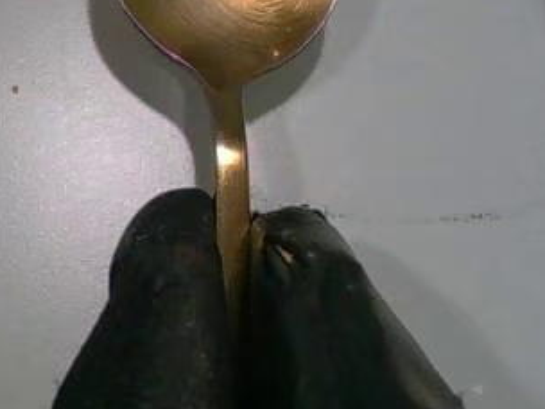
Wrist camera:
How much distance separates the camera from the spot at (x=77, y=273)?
~4.3in.
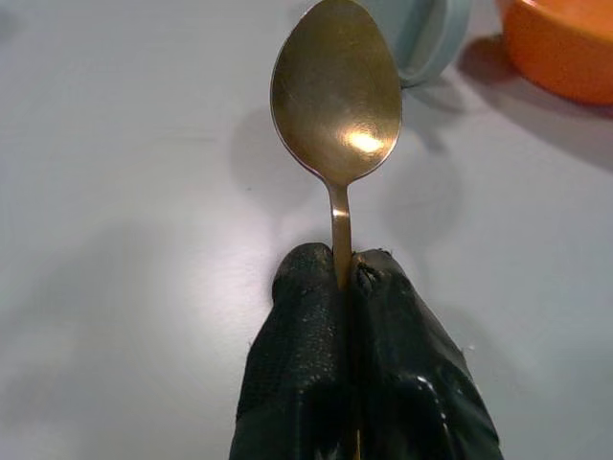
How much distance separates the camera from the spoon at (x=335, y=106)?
~4.5in.
